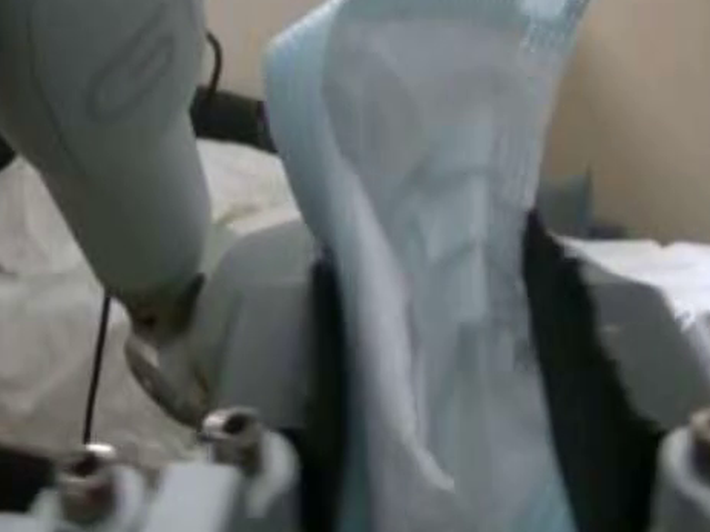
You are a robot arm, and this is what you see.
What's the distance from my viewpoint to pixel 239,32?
82.7in or so.
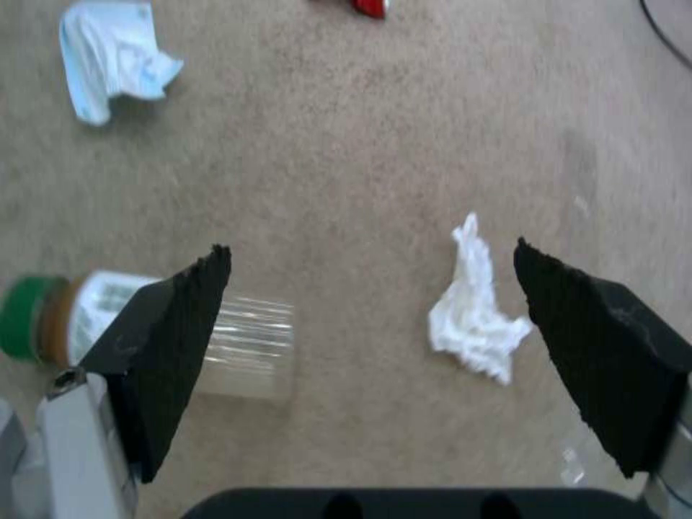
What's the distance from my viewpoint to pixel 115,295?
8.5in or so.
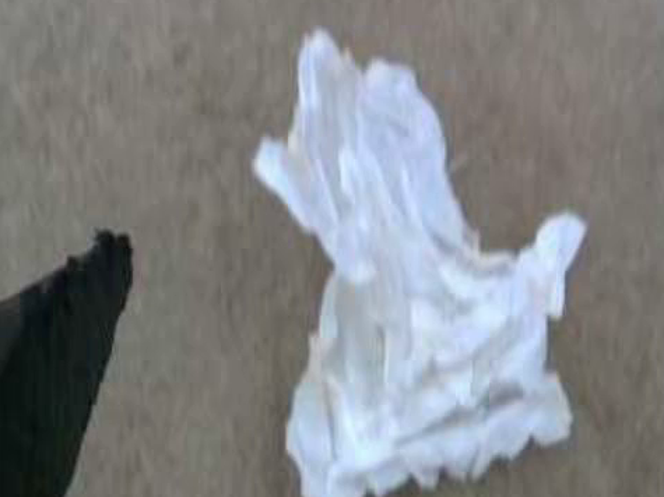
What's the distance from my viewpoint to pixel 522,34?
10.0in or so.
